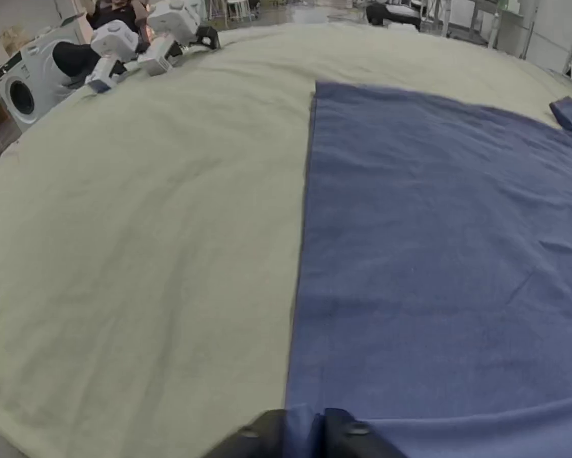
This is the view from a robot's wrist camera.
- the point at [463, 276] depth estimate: 16 cm
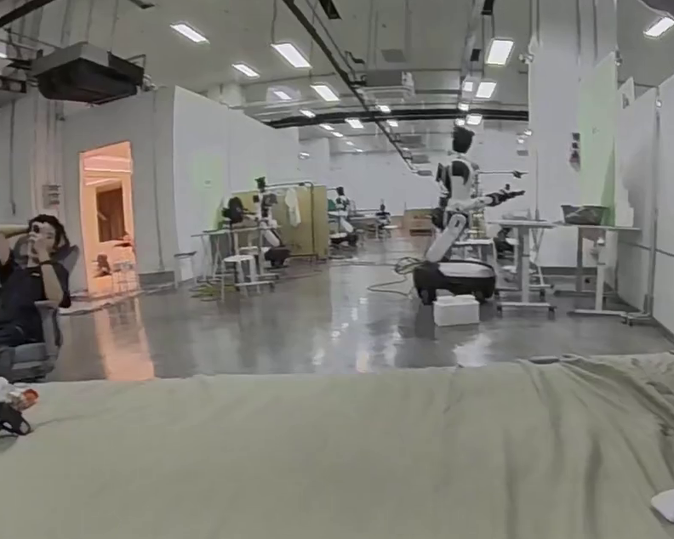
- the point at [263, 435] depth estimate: 75 cm
